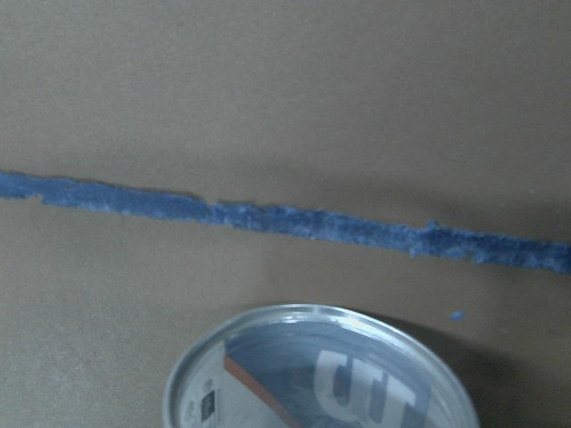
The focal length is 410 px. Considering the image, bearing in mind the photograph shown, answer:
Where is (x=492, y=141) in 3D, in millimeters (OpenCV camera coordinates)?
(59, -21, 118)

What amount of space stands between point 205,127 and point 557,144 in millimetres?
101

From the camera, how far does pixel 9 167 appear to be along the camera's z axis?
0.13m

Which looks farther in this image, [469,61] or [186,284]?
[186,284]

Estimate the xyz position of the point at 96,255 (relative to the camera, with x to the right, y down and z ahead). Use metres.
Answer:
(-0.065, 0.013, 0.143)

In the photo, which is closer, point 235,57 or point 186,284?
point 235,57

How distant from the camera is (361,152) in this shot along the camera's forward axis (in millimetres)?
122

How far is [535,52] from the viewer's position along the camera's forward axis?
109 mm

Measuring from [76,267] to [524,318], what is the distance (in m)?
0.15

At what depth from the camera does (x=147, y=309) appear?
14.9cm

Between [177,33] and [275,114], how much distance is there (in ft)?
0.11

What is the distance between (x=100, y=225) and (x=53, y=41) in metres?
0.06

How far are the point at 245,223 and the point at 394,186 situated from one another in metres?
0.05

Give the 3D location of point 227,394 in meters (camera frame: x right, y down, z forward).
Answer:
(-0.020, 0.060, 0.139)

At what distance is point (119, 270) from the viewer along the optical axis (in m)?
0.14

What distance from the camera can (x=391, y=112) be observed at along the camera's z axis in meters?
0.12

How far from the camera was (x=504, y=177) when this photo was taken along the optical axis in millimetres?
121

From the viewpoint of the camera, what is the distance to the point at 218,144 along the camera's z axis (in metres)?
0.13

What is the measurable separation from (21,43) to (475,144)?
135mm

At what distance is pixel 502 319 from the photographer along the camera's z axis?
5.40 inches

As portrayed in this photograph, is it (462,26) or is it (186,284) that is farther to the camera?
(186,284)
